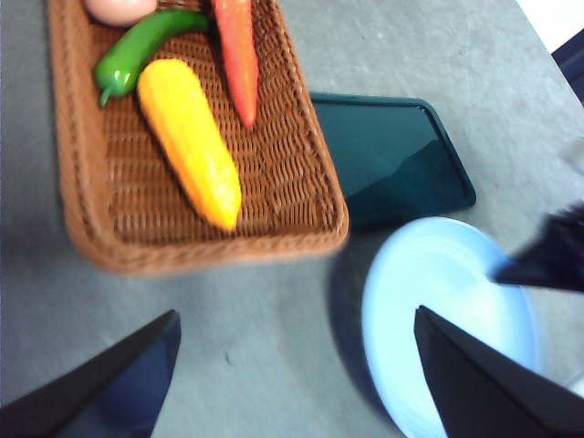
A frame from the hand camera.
To grasp the corn at pixel (173, 100), the gripper must open about 4.2 centimeters.
The picture puts the corn at pixel (173, 100) at a depth of 30.4 centimeters.
Of the green pepper at pixel (116, 73) and the red-orange carrot at pixel (230, 14), the more distant from the viewpoint is the red-orange carrot.
The maximum extent of the corn at pixel (173, 100) is roughly 13.8 centimeters.
The brown wicker basket at pixel (130, 218) sits 29.7 centimeters from the camera.
